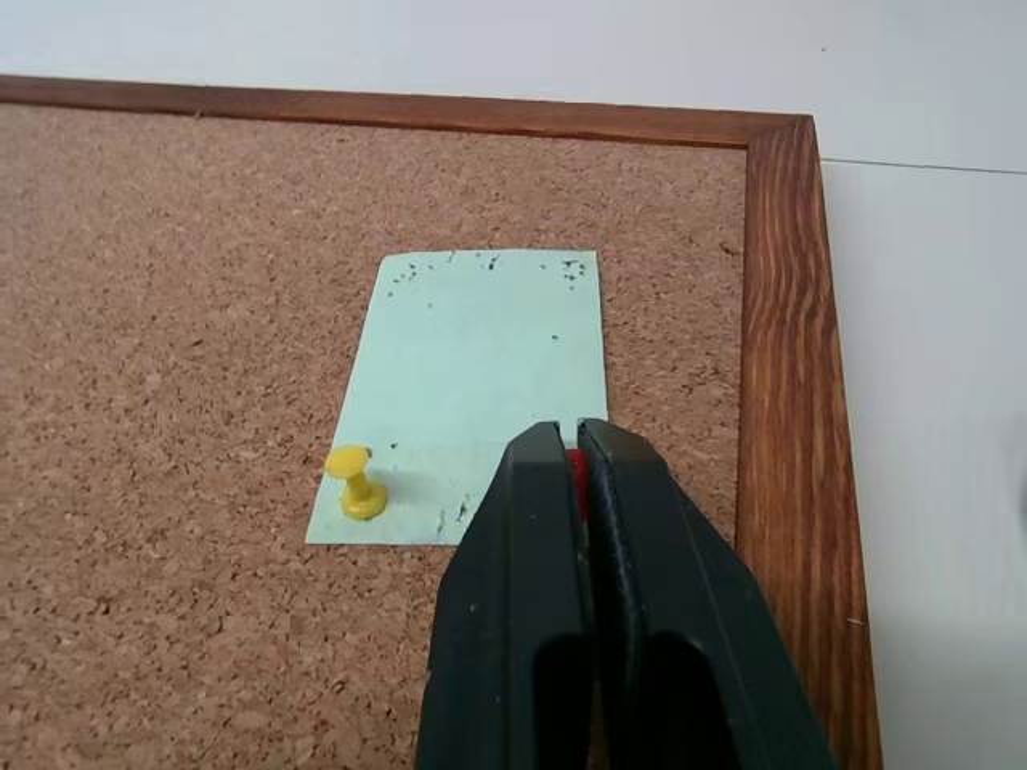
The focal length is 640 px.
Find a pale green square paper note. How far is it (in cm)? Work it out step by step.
Pixel: (478, 340)
Edge pixels: (345, 397), (605, 397)
Apparent size = 605 - 345 = 260 px
True size ≈ 5.1 cm
Depth = focal length * true size / apparent size = 640 * 5.1 / 260 = 12.6 cm
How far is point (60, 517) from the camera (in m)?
0.111
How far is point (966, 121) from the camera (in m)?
0.208
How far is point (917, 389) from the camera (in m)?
0.136
